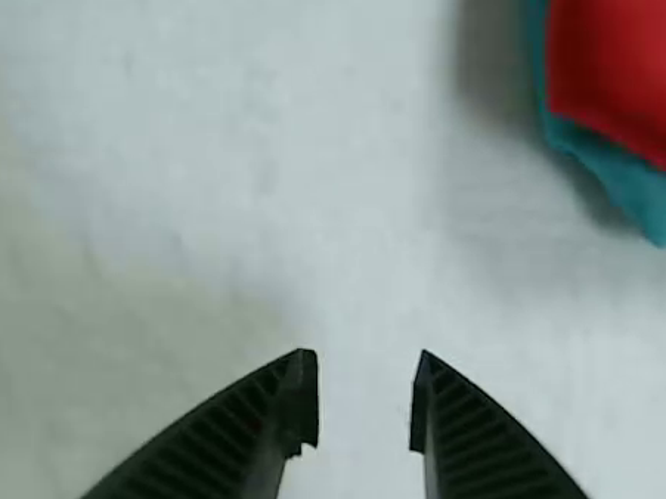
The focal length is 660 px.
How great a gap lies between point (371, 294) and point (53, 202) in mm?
85

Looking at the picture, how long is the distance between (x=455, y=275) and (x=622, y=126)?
0.182 feet

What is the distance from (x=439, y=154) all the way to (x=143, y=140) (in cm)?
7.9

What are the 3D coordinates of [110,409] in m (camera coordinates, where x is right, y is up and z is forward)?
(-0.055, -0.040, 0.166)

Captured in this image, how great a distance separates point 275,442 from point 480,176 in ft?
0.33

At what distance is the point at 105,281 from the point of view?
172mm

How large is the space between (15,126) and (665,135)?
15.7 centimetres

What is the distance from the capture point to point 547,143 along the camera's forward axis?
0.18 meters

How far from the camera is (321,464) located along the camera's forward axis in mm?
167

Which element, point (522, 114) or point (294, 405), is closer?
point (294, 405)

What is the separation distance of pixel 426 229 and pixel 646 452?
0.271 ft

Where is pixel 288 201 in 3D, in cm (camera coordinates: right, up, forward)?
(-1.2, 1.3, 17.8)

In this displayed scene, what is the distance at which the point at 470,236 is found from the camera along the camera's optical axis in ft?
0.59

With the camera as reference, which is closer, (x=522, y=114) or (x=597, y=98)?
(x=597, y=98)

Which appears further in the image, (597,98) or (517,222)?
(517,222)

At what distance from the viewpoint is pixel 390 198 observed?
17.9 cm

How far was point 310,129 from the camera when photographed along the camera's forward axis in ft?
0.59

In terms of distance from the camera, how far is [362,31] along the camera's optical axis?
0.611ft

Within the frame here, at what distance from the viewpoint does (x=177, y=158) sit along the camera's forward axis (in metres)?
0.18

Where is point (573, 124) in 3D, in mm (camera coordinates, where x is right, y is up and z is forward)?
(60, 31, 165)

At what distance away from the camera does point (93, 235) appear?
0.569ft
